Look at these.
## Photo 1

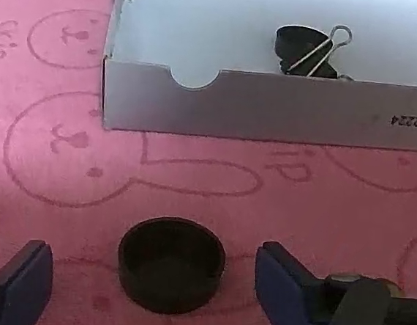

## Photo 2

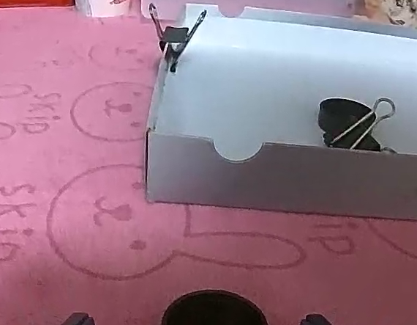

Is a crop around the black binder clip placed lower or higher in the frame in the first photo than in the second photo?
higher

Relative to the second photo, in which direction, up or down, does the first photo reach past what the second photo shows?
down

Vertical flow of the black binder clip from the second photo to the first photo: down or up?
up

